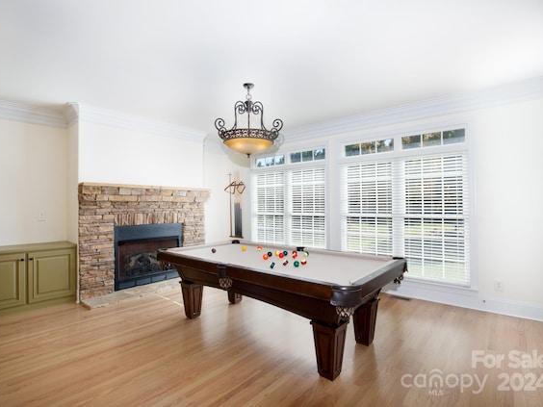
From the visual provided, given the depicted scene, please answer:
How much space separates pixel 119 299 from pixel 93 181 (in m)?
1.70

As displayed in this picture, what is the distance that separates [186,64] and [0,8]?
1.38 metres

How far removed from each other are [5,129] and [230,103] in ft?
10.0

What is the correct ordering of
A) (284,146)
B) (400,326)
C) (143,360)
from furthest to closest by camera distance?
(284,146) > (400,326) > (143,360)

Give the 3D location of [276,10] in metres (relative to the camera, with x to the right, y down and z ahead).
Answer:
(0.04, -1.36, 2.13)

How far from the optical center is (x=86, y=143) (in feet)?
13.6

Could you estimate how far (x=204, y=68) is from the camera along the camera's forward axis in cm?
303

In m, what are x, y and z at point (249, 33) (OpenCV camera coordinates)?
(-0.18, -1.36, 2.41)

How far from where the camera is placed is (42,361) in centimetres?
257

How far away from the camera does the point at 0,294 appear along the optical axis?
3.52m

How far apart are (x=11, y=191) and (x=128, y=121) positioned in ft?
5.96

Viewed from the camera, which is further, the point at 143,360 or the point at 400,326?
the point at 400,326

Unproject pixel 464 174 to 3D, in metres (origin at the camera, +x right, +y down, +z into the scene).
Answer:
(2.47, -0.37, 3.96)

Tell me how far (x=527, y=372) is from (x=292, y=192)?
403cm

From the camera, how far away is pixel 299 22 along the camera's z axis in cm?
229

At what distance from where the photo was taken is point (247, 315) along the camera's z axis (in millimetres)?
3644

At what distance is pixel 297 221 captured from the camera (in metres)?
5.70

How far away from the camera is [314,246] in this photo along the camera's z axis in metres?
5.42

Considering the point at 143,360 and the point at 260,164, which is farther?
the point at 260,164

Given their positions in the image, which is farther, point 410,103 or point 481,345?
point 410,103

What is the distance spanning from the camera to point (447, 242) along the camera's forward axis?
408cm

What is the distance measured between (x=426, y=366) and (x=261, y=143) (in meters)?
2.44

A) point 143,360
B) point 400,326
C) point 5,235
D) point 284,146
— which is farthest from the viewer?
point 284,146
